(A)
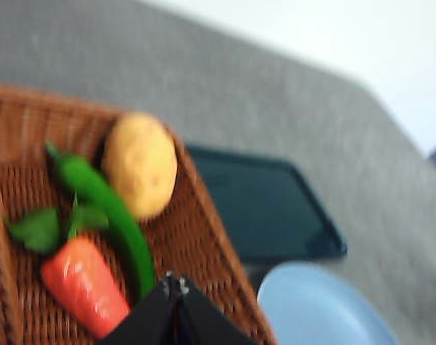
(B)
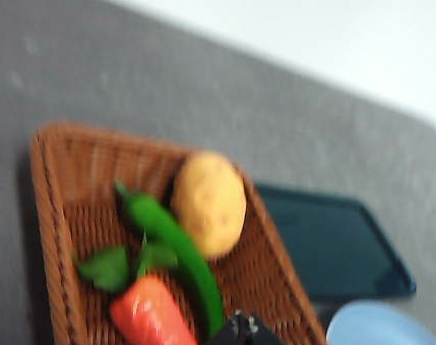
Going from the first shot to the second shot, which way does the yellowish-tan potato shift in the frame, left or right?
right
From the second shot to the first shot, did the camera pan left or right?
right
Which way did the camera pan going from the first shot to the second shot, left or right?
left
